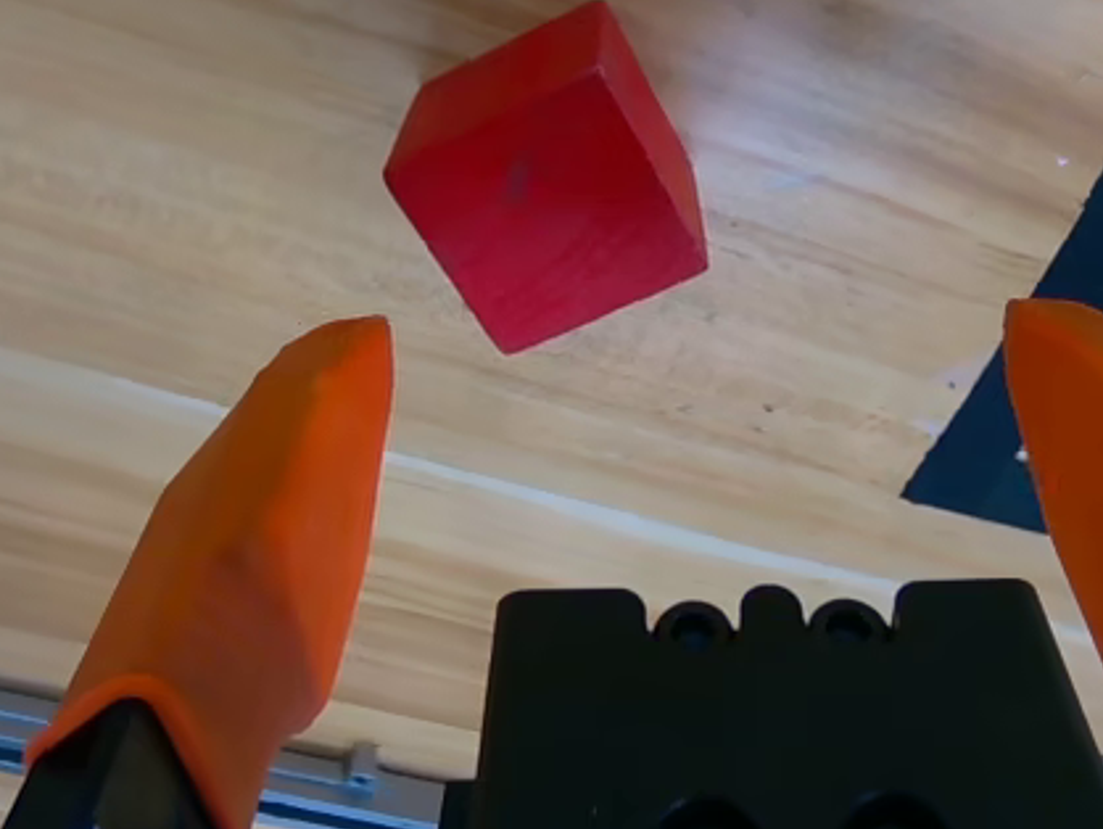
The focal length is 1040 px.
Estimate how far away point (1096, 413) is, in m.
0.114
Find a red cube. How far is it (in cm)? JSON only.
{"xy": [542, 178], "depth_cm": 16.5}
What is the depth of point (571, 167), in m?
0.164
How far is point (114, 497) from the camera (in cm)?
24.9
